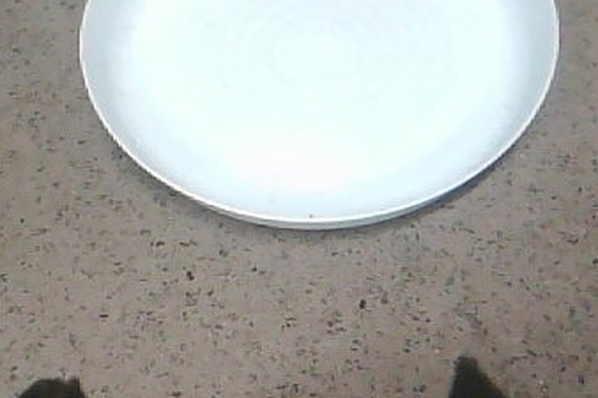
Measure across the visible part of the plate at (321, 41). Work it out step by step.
Actual size ≈ 18.2 cm
Opposite edges: (80, 45), (556, 45)
Size in the image = 556 - 80 = 476 px
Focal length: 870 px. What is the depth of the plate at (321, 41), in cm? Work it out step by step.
Distance = focal length × actual size / size in the image = 870 × 18.2 / 476 = 33.3 cm
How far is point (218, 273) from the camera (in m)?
0.309
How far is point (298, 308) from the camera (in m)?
0.300
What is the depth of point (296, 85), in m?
0.344
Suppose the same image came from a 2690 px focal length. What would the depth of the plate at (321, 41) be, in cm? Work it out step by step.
Distance = focal length × actual size / size in the image = 2690 × 18.2 / 476 = 102.9 cm
